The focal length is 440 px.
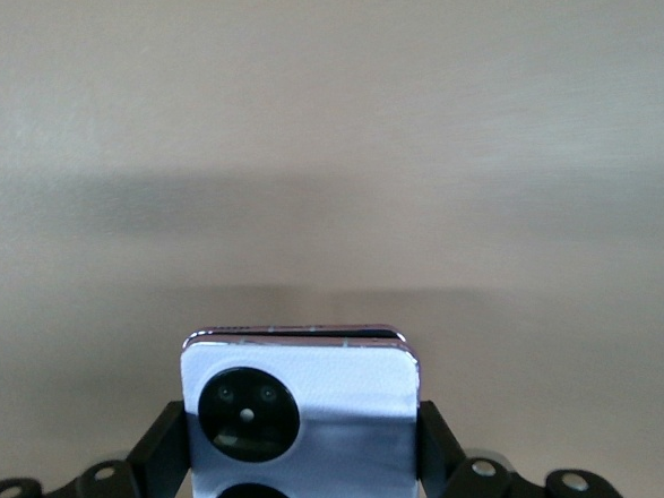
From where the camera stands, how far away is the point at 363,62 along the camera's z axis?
0.640ft

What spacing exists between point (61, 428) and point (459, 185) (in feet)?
0.813

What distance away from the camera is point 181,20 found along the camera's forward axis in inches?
7.81

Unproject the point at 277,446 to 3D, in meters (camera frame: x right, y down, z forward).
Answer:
(-0.016, 0.058, 0.129)

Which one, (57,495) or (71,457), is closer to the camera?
(57,495)

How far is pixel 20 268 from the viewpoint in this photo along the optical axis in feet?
0.738

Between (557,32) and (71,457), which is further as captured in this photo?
(71,457)

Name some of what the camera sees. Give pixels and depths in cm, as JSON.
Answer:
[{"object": "phone", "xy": [302, 427], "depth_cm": 12.9}]

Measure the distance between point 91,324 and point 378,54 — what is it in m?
0.196

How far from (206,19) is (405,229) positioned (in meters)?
0.132

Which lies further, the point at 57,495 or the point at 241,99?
the point at 241,99

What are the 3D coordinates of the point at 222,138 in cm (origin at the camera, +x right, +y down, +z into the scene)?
(-5.2, -5.2, 20.6)

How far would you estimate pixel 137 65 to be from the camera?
0.203m

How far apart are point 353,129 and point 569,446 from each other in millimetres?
190

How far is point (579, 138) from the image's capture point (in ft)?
0.634

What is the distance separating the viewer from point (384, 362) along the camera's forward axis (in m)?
0.124

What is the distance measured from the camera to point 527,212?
200 millimetres

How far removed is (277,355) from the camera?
0.411 feet
